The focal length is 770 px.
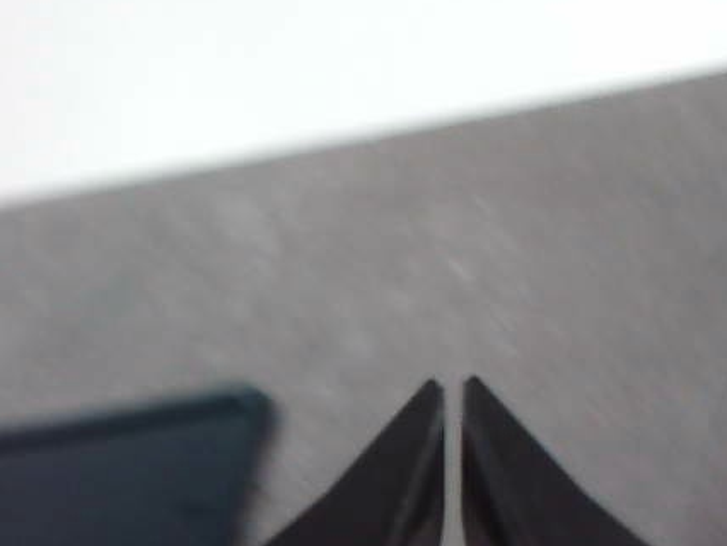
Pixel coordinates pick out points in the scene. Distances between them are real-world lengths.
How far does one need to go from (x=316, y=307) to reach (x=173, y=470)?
143 mm

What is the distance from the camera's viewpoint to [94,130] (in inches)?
31.52

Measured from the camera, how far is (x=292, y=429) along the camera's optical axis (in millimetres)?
413

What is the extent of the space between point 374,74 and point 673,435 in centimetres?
48.7

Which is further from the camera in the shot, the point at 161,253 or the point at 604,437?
the point at 161,253

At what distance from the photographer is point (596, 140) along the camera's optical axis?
0.621 m

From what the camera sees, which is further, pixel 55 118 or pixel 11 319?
pixel 55 118

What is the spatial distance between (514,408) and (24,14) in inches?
24.28

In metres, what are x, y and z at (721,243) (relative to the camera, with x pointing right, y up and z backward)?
(0.218, 0.018, -0.451)

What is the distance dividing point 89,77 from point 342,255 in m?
0.368

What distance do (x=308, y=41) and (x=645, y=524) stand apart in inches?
21.57

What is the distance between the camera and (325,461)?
38.5 centimetres

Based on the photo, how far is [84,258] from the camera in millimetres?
677

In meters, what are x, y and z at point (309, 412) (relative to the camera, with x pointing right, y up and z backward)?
(-0.028, -0.074, -0.421)

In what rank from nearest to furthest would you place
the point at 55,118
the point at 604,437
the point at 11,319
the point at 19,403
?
the point at 604,437 < the point at 19,403 < the point at 11,319 < the point at 55,118

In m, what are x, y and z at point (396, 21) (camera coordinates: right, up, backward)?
(0.030, 0.232, -0.697)

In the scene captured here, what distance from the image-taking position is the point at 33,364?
544 millimetres

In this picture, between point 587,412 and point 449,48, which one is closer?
point 587,412

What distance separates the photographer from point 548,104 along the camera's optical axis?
716 mm

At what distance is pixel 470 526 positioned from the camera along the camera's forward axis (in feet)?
0.364

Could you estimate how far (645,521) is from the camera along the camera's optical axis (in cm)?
30.4

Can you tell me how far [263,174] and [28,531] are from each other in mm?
411

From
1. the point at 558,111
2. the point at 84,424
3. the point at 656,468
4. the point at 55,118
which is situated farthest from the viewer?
the point at 55,118
